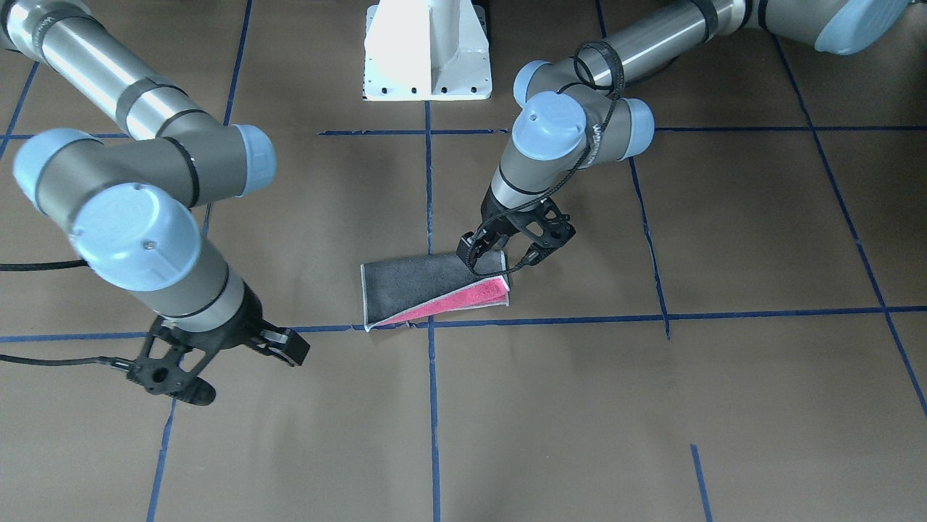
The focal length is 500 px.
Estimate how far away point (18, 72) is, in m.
1.011
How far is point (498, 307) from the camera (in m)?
0.849
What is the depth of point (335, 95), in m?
1.020
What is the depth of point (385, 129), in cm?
99.1
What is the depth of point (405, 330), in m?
0.828
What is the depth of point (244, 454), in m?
0.743
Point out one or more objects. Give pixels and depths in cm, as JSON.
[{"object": "pink towel", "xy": [398, 290], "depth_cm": 85.0}, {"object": "right black wrist cable", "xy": [125, 365], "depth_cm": 48.9}, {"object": "white pedestal column", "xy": [415, 49], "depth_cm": 100.5}]
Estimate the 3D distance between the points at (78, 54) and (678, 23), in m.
0.770
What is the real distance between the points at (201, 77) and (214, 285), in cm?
77.6
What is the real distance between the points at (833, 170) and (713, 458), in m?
0.652
